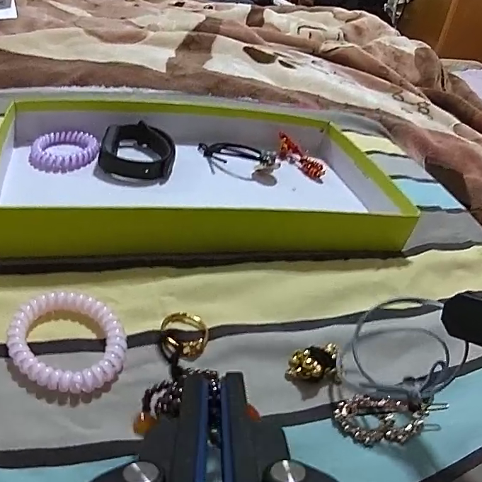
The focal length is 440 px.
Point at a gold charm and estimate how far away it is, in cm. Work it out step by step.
Pixel: (308, 363)
Edge pixels: (287, 367), (337, 361)
Span in pixels = √((337 − 287)² + (367 − 361)²) = 50 px
Actual span ≈ 2.4 cm
Depth = focal length × actual span ÷ span in pixels = 440 × 2.4 ÷ 50 = 21.1 cm
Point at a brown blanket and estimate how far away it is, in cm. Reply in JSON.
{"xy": [218, 49], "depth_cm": 83.9}
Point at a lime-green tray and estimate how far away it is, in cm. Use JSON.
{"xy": [197, 232], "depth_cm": 23.3}
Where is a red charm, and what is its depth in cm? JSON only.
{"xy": [301, 154], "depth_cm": 36.0}
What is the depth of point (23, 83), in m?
0.552
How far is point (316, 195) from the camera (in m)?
0.326
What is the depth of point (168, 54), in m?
0.768
